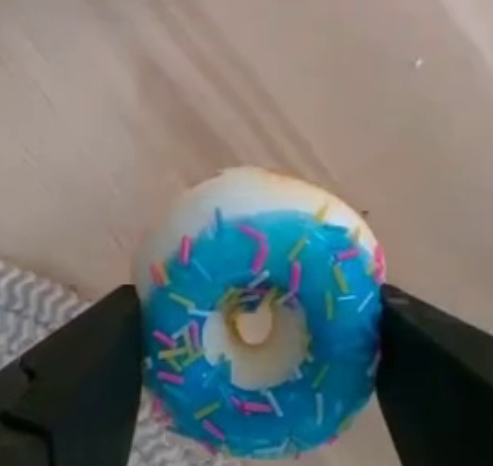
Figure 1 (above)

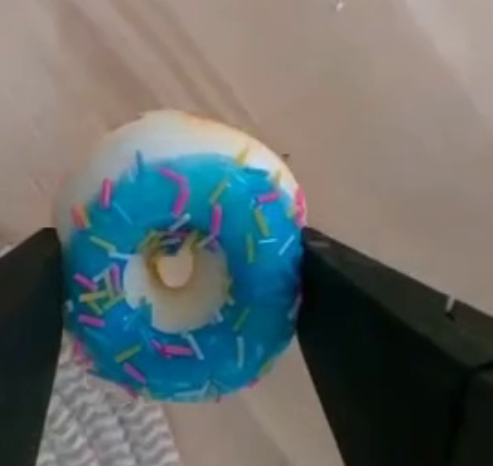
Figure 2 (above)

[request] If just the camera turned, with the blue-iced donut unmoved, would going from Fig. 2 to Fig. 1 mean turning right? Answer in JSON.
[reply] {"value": "no"}
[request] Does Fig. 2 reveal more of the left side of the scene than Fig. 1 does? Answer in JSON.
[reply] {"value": "no"}
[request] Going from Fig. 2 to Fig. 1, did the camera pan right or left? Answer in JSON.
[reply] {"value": "left"}
